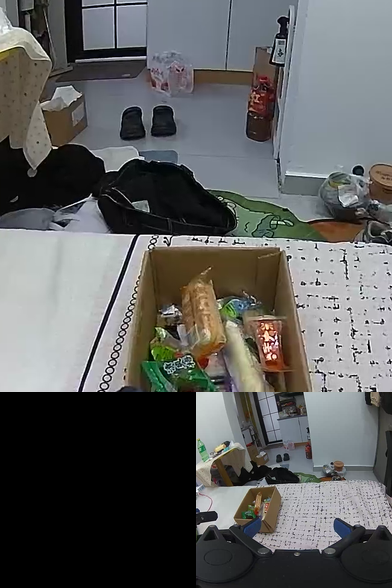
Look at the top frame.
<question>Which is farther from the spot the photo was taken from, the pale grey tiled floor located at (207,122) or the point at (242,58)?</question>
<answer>The point at (242,58).</answer>
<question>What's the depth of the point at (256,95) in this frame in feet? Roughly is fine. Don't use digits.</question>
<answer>Six feet.</answer>
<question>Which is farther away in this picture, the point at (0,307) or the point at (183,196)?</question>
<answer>The point at (183,196).</answer>
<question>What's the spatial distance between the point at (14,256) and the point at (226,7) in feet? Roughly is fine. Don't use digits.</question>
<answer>Seven feet.</answer>
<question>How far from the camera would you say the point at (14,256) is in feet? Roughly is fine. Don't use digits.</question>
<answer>Two feet.</answer>
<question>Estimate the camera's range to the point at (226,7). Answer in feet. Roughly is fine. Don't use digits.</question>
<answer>Eight feet.</answer>
